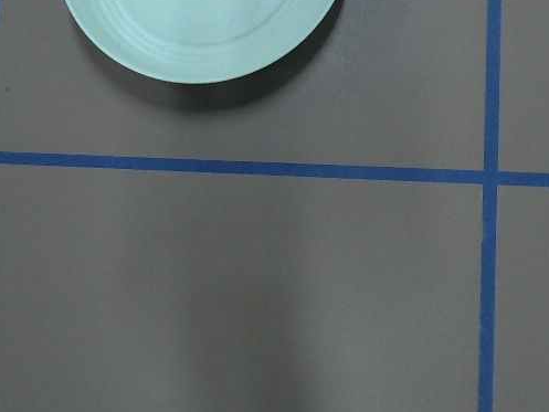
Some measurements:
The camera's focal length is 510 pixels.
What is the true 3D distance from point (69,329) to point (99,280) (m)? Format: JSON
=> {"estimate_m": 0.047}
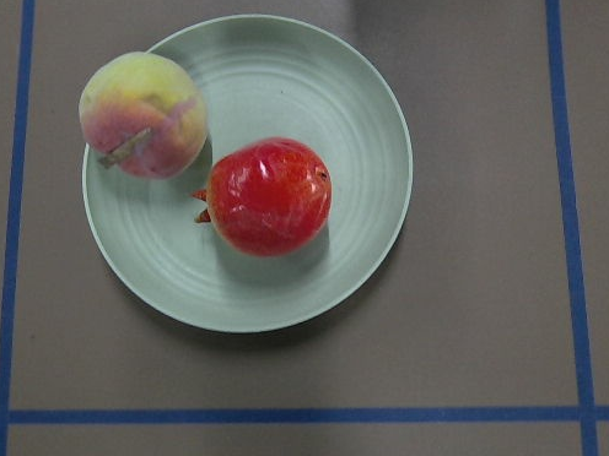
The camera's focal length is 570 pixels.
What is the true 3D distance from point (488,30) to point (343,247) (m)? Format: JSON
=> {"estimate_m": 0.195}
